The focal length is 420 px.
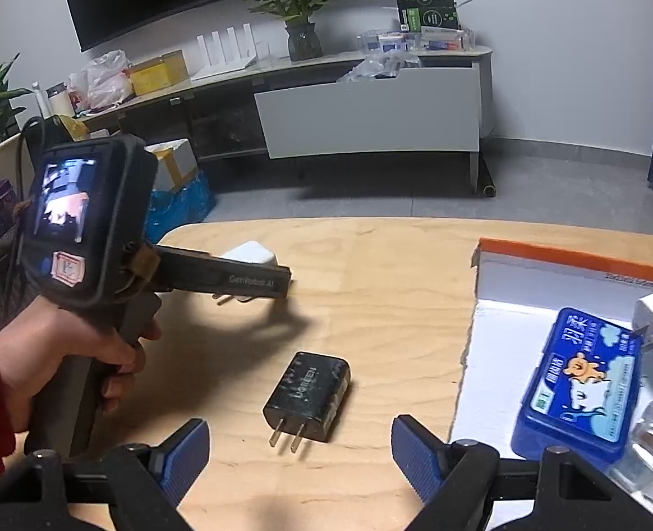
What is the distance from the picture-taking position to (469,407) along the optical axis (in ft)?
0.680

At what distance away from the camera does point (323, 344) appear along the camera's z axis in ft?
0.874

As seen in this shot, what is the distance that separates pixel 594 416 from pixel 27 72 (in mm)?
2433

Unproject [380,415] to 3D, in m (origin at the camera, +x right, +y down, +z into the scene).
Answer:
(0.030, 0.080, 0.214)

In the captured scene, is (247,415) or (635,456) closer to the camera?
(635,456)

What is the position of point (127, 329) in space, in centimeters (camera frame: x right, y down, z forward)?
(-10.5, 3.2, 20.3)

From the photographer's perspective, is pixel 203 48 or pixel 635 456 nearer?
pixel 635 456

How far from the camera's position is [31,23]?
4.644ft

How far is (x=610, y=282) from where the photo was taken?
22.6cm

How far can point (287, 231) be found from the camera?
40.2cm

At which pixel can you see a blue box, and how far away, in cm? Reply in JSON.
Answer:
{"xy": [576, 381], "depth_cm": 17.1}

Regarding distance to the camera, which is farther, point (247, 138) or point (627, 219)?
point (247, 138)

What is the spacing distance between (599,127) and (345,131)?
3.350 feet

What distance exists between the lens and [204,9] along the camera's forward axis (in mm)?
1325

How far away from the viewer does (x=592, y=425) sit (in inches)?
5.89

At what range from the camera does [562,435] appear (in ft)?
0.499

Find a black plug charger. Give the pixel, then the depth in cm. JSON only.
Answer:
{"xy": [308, 404], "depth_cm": 20.4}

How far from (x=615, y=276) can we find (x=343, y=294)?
19.4cm

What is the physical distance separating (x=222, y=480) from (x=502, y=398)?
15.8 centimetres
